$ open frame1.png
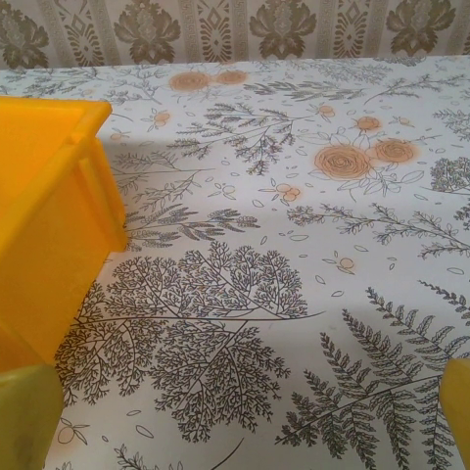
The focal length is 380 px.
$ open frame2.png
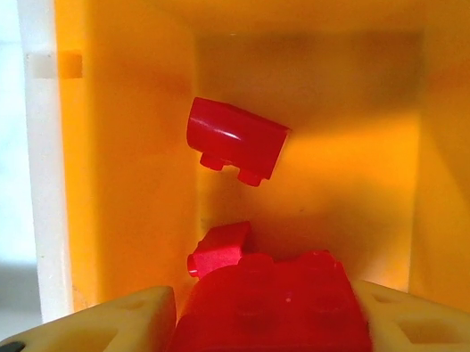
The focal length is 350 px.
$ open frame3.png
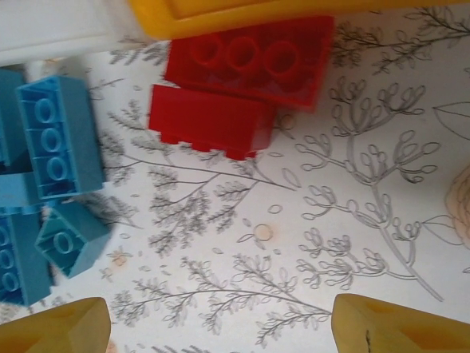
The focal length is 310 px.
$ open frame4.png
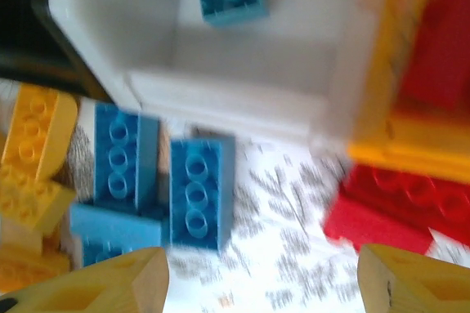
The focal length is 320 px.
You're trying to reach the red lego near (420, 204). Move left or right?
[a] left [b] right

[b]

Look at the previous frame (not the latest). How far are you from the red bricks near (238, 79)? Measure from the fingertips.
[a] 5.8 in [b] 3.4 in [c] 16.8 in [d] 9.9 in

[b]

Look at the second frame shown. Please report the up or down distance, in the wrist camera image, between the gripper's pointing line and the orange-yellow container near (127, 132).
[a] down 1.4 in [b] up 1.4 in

[b]

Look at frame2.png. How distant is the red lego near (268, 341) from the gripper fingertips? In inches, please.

1.0 in

